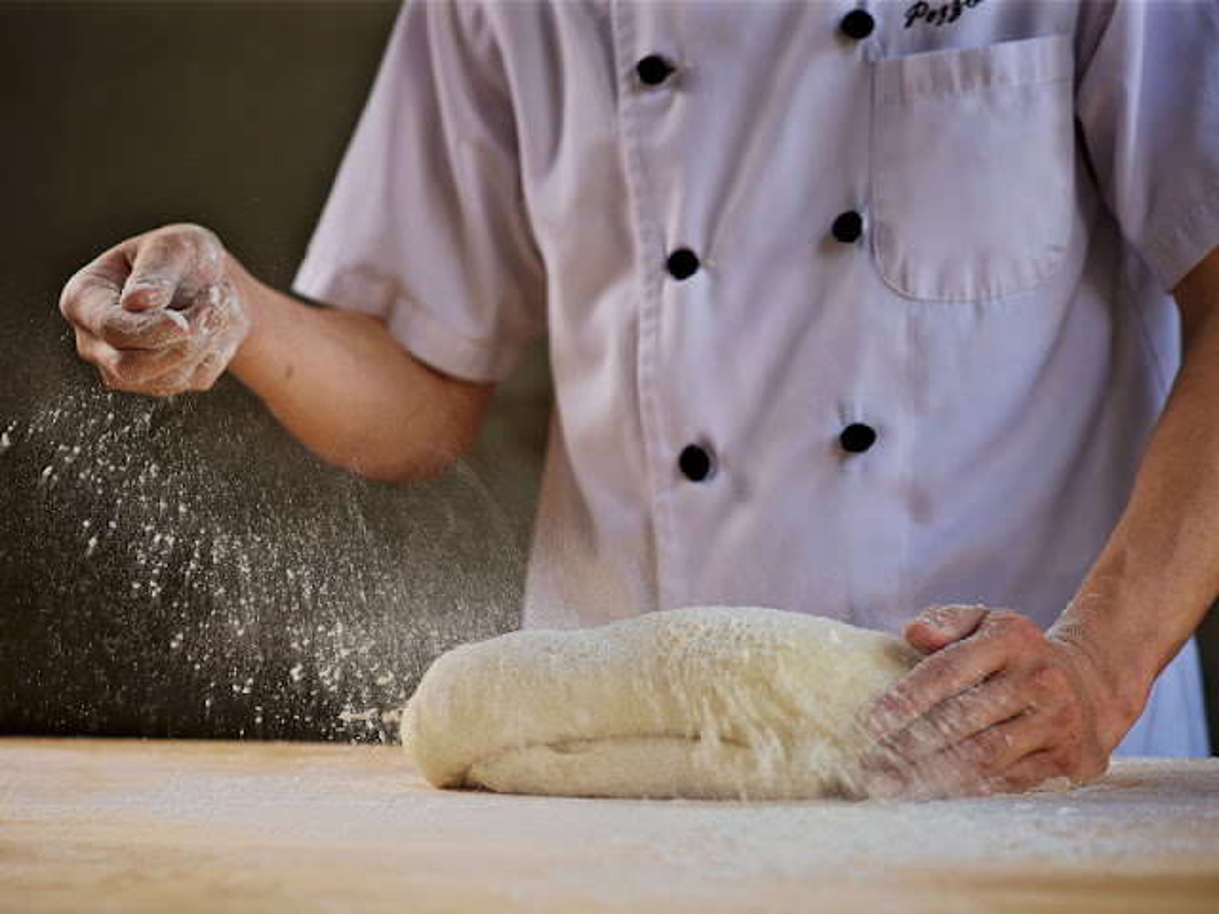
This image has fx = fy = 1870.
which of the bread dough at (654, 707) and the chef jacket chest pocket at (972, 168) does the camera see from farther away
the chef jacket chest pocket
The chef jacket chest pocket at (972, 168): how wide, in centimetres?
~12.4 centimeters
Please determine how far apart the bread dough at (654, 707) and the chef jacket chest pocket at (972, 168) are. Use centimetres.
~40.8 centimeters
